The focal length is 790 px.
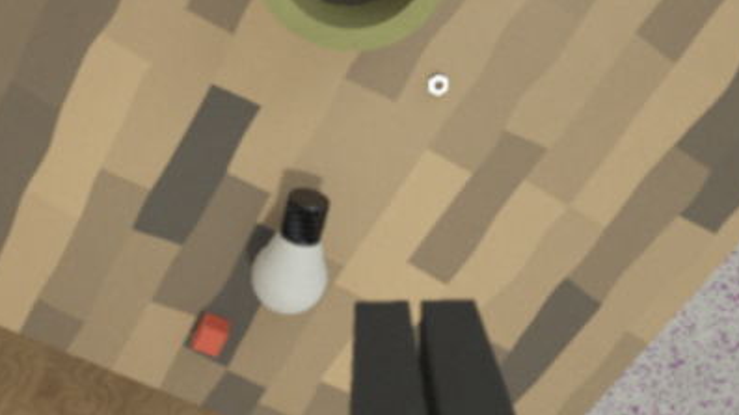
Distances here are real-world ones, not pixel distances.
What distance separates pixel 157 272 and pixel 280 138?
4.77 inches

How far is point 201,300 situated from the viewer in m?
0.51

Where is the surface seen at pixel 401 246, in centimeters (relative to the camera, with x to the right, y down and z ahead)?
(2.0, 2.5, 50.2)

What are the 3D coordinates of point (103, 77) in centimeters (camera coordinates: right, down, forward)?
(-14.9, -7.3, 43.7)

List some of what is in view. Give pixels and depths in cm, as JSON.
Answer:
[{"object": "nut", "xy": [442, 88], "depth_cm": 45.1}, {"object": "block", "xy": [211, 334], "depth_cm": 50.3}, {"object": "bulb", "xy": [295, 255], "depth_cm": 45.6}]

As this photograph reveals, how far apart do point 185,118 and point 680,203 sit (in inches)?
12.17

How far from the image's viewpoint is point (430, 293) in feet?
1.71

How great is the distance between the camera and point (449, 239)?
0.50 meters

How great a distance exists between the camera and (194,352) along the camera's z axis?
52.9cm

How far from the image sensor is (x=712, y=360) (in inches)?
56.77

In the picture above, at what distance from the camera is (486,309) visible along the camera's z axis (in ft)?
1.74

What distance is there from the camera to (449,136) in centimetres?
46.9

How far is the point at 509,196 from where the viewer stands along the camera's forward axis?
491 millimetres
